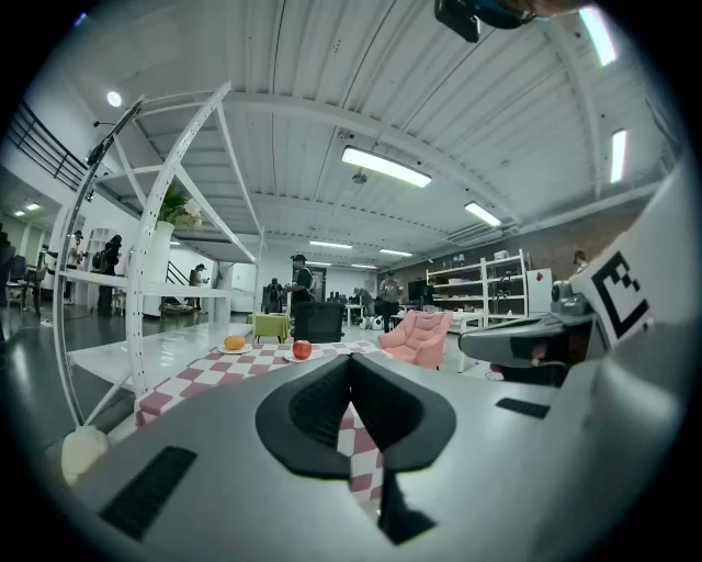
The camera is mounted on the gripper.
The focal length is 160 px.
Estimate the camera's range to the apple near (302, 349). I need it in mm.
About 607 mm.

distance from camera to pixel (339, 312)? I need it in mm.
About 1556 mm.

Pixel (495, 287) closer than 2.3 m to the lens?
No.

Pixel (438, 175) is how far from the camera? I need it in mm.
About 2094 mm.

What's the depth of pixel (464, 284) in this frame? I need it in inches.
About 155.0 in.

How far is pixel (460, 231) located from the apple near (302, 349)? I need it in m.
About 4.842 m.

